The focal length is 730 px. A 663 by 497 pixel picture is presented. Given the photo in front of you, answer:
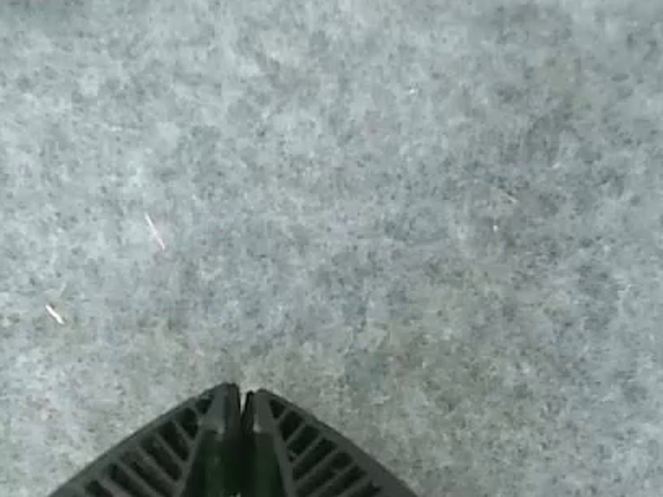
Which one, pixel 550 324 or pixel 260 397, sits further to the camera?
pixel 550 324

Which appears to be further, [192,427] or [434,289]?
[434,289]

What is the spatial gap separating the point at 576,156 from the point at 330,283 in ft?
0.186

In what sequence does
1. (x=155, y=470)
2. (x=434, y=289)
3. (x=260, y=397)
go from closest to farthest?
(x=155, y=470) < (x=260, y=397) < (x=434, y=289)

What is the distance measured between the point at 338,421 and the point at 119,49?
8.3 centimetres

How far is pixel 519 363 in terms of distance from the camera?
0.476 ft

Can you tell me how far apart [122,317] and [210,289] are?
1.7 cm

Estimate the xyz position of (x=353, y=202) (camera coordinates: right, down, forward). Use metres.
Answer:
(0.004, -0.009, 0.145)

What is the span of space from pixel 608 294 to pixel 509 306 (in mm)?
21

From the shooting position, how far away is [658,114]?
0.515ft

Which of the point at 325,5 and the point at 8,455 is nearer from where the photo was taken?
the point at 8,455

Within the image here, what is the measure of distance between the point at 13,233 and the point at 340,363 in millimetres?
66

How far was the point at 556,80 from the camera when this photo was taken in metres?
0.155

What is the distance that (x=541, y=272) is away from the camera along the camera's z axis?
0.149m

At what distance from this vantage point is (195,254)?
139 millimetres

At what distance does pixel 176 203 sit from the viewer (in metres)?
0.140

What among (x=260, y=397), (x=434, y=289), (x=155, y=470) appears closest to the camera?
(x=155, y=470)

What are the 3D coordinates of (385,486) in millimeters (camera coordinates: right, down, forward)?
(7, 32, 99)

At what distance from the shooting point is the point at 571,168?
6.01 inches

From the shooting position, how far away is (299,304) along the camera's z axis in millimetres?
141

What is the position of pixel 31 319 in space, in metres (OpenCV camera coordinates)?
(-0.056, 0.013, 0.133)

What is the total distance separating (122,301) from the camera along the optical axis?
13.6 centimetres

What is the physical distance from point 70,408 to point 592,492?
101 millimetres
